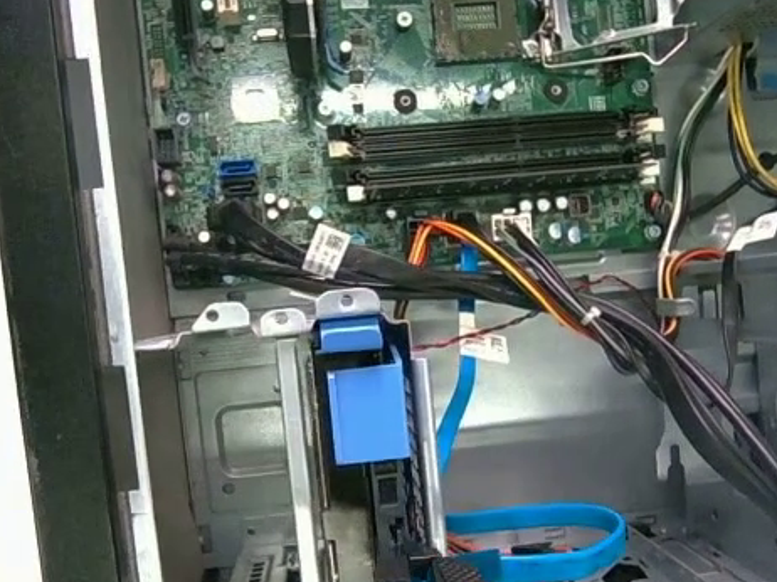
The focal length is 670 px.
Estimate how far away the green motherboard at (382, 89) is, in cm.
32.5
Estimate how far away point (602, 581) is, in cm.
30.3
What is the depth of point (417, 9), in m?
0.321
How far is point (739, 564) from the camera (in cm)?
30.1
